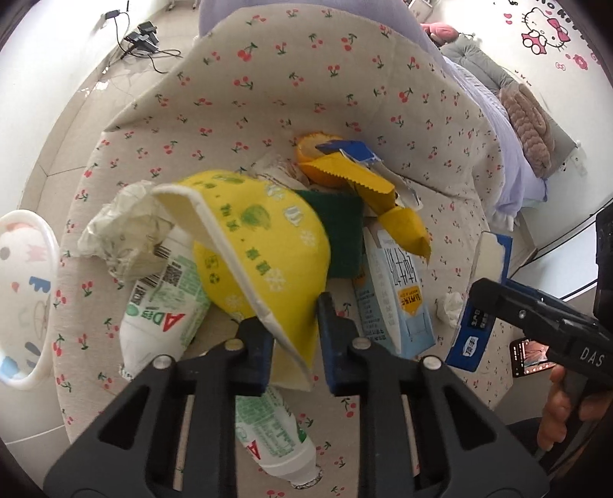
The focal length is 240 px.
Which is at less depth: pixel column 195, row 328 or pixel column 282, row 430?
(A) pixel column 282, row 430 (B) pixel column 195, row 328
(A)

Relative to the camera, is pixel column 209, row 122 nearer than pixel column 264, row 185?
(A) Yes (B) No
(B)

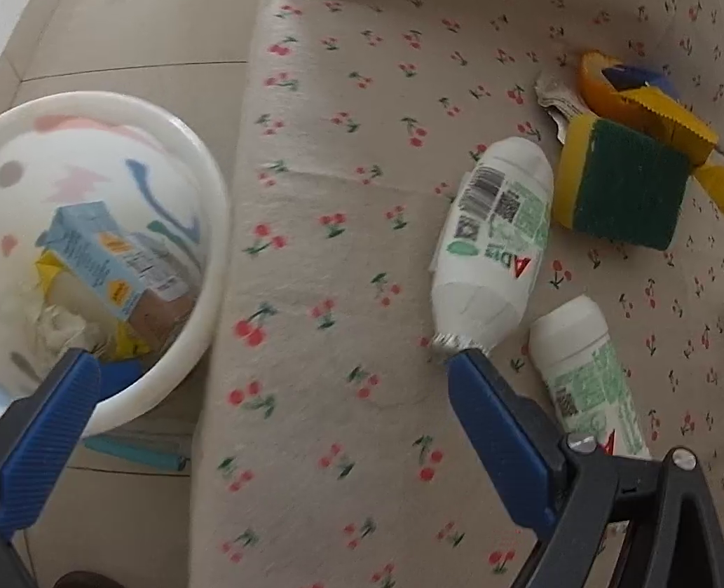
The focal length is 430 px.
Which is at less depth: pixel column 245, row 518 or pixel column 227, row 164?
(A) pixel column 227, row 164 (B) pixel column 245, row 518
(B)

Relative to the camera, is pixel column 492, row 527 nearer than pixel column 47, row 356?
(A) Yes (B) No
(A)

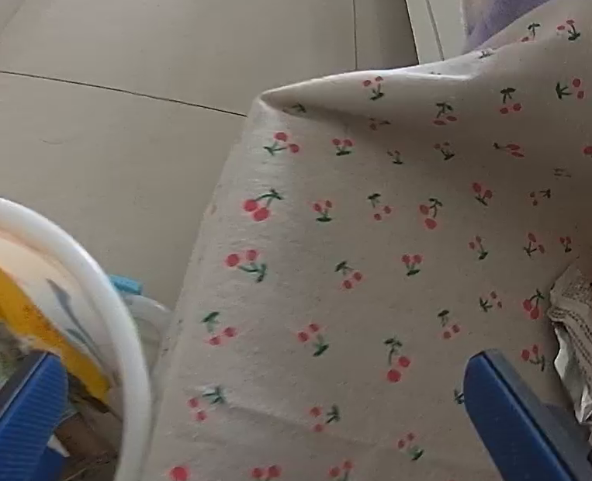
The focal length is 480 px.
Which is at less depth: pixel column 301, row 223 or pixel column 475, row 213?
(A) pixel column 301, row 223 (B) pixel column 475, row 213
(A)

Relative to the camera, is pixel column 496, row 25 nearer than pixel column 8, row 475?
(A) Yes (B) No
(B)

